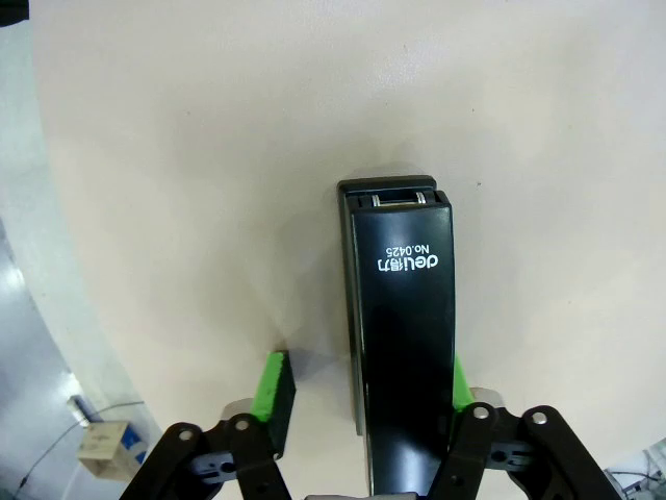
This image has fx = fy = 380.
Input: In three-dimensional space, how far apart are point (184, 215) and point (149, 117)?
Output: 0.040 metres or so.
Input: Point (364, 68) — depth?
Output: It's roughly 0.116 metres from the lens.
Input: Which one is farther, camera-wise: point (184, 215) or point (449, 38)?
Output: It would be point (184, 215).
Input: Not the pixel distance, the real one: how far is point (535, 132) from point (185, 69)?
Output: They're about 0.128 metres apart.
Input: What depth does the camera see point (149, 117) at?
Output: The camera is 0.122 metres from point (149, 117).
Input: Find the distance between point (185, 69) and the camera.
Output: Maybe 0.116 metres.
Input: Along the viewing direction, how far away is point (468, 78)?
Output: Estimated at 0.115 metres.
